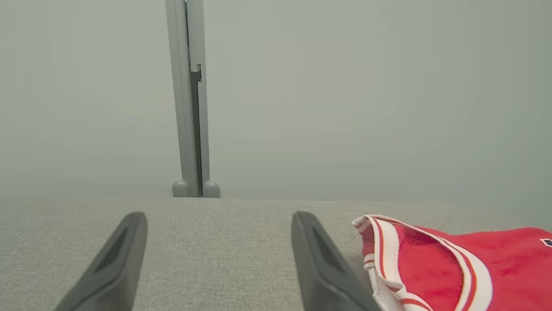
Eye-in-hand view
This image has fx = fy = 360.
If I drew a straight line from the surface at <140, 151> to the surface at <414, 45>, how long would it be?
23.7 inches.
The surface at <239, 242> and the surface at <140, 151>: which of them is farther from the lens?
The surface at <140, 151>.
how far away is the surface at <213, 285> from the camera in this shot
12.9 inches.
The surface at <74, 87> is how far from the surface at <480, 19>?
31.8 inches.
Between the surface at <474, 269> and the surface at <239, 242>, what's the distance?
8.6 inches.
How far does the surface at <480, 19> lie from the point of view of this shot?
28.9 inches.
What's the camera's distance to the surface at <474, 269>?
11.5 inches.
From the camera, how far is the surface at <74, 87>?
29.0 inches.
